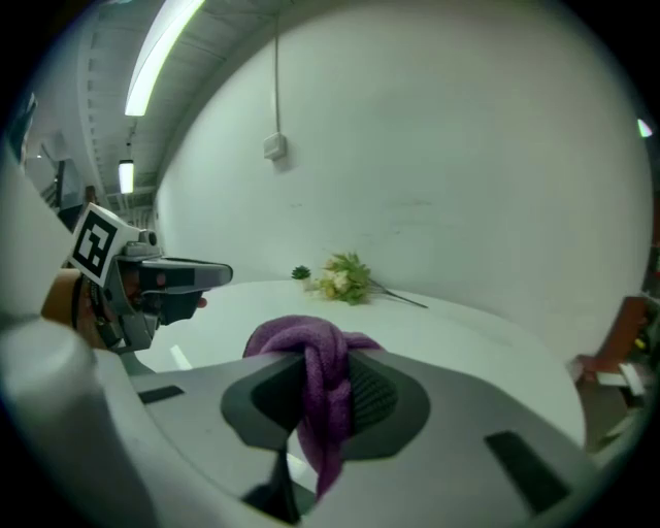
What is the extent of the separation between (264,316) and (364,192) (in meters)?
0.48

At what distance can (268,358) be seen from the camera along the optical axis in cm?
8.1

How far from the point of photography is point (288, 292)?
559mm

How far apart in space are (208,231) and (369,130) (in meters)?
1.21

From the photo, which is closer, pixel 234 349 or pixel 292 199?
pixel 234 349

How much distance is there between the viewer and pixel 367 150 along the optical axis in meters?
0.41

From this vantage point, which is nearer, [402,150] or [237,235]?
[402,150]

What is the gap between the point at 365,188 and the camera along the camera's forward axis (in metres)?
0.45

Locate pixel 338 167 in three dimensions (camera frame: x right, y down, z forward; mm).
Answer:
(24, -335, 466)

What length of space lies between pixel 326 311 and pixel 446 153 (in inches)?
22.07

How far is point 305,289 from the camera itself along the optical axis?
54.8cm

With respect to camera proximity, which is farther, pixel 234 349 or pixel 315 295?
pixel 315 295

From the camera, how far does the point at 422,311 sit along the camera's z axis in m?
0.34

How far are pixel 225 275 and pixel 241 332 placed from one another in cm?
25.7

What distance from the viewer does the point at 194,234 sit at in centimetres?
113.3

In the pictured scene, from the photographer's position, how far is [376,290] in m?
0.48

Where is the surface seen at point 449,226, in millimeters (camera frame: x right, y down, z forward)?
(337, -119, 375)

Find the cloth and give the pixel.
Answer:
(322, 387)
